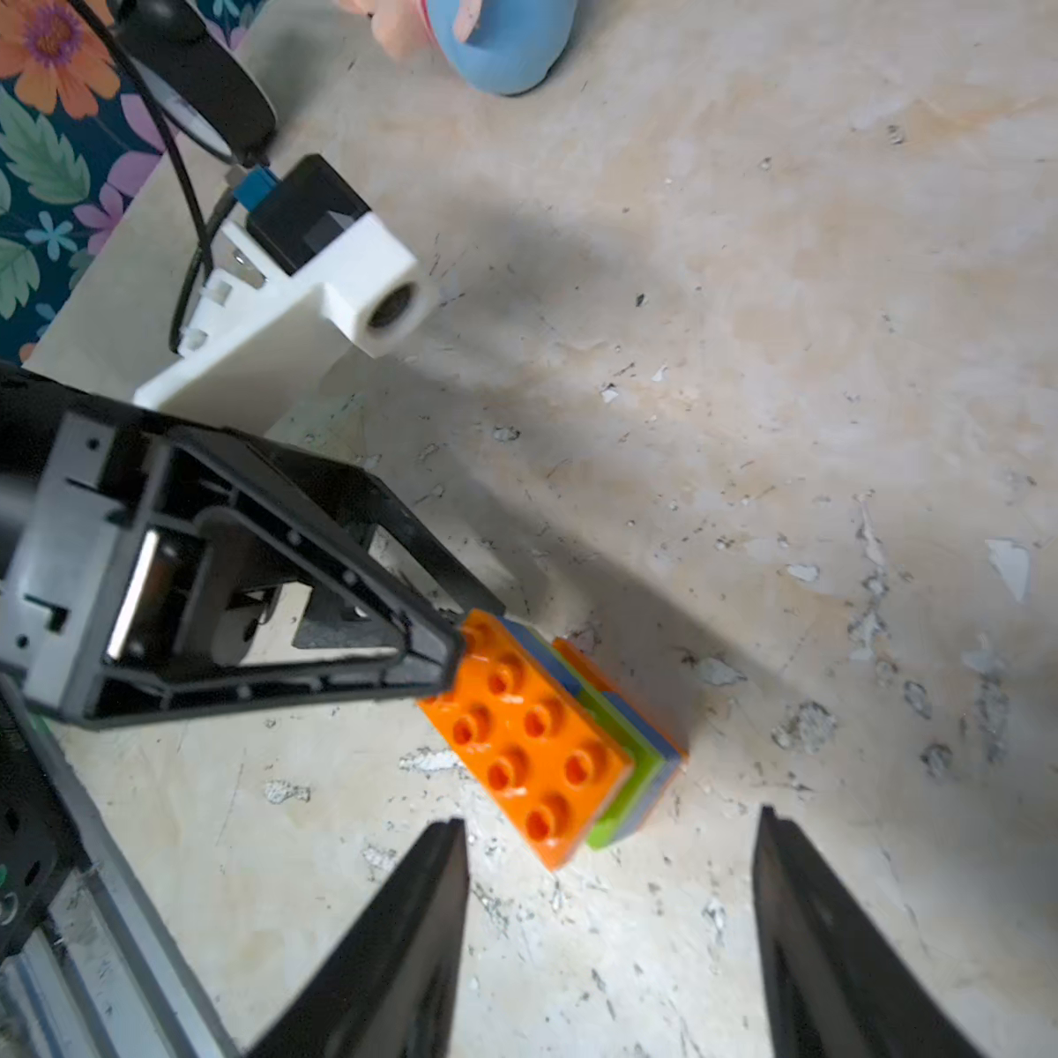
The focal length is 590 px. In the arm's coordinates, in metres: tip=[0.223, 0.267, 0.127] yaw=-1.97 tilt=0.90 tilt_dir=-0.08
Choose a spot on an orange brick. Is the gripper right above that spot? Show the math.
Orange brick: at (521, 733)
Where the gripper would land: (722, 812)
Gap right in the picture: about -0.039 m
Gap up in the picture: about 0.020 m
Picture right, in the arm's axes = (cos(yaw), sin(yaw)) = (cos(-1.97), sin(-1.97)) = (-0.389, -0.921)
Picture up, in the arm's axes = (-sin(yaw), cos(yaw)) = (0.921, -0.389)
Move = gap right * picture right + gap up * picture up = -0.039 * (-0.389, -0.921) + 0.020 * (0.921, -0.389) = (0.034, 0.028) m
Goal = tip + move = (0.223, 0.267) + (0.034, 0.028) = (0.257, 0.295) m
Length of the move = sqrt(0.034^2 + 0.028^2) = 0.044 m
Lined up (within 0.02 m)? 0.044 >= 0.02, so no
